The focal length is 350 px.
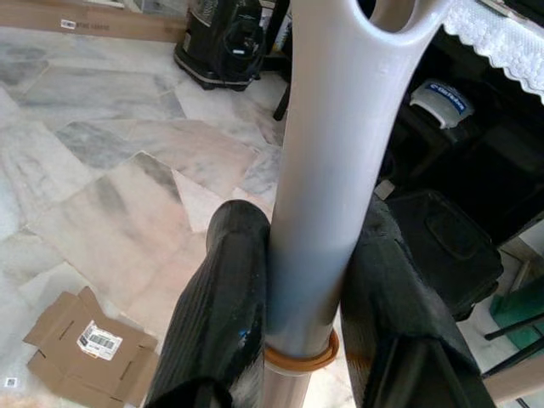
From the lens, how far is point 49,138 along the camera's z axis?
0.960 metres

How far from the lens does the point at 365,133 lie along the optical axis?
6.2cm

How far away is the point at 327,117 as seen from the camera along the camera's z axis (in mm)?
61

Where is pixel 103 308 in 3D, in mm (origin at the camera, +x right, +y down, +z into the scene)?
(-378, 230, 742)

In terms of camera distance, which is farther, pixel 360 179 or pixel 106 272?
pixel 106 272

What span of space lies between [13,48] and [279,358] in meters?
1.474

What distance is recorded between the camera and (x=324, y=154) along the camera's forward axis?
0.064 meters

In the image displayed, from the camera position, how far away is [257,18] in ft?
4.414

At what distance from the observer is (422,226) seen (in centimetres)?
103.2

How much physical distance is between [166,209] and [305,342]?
937 mm

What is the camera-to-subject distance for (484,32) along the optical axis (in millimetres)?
977

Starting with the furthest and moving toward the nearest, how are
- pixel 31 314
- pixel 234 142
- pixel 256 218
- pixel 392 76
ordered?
pixel 234 142 → pixel 31 314 → pixel 256 218 → pixel 392 76

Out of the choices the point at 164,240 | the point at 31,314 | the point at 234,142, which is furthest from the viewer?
the point at 234,142

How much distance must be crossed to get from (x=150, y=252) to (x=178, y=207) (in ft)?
0.544

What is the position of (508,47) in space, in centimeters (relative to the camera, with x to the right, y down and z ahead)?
(64.6, -43.7, 94.9)

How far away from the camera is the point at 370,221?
0.083 metres

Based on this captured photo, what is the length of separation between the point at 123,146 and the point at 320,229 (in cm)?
111.0

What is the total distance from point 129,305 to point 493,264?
41.51 inches

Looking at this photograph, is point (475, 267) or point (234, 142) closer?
point (475, 267)

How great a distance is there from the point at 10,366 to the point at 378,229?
792 mm

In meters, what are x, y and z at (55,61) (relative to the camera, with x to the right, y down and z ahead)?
(-0.766, -0.493, 1.174)

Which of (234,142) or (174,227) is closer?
(174,227)

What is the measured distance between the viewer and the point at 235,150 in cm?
126.6
